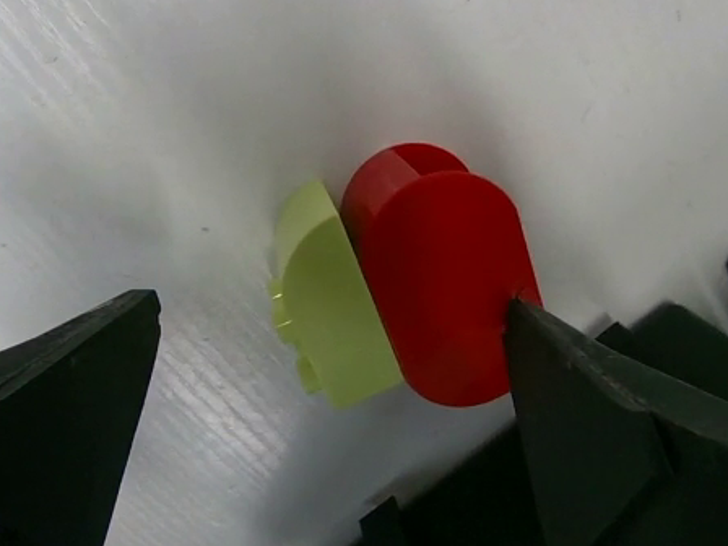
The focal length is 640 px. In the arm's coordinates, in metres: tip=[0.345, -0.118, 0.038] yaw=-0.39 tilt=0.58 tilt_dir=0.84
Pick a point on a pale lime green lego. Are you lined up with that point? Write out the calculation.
Pale lime green lego: at (325, 314)
Where the gripper would land: (326, 311)
Offset right in the image: about -0.001 m
Offset up in the image: about 0.002 m
Image right, in the arm's axes = (cos(yaw), sin(yaw)) = (cos(-0.39), sin(-0.39)) = (0.925, -0.380)
Image up, in the arm's axes = (-sin(yaw), cos(yaw)) = (0.380, 0.925)
Move = offset right * image right + offset up * image up = -0.001 * (0.925, -0.380) + 0.002 * (0.380, 0.925) = (0.000, 0.002) m
Target = tip + move = (0.345, -0.118) + (0.000, 0.002) = (0.345, -0.116) m
Length of the move = sqrt(0.000^2 + 0.002^2) = 0.002 m
Lined up (within 0.02 m)? 0.002 < 0.02, so yes
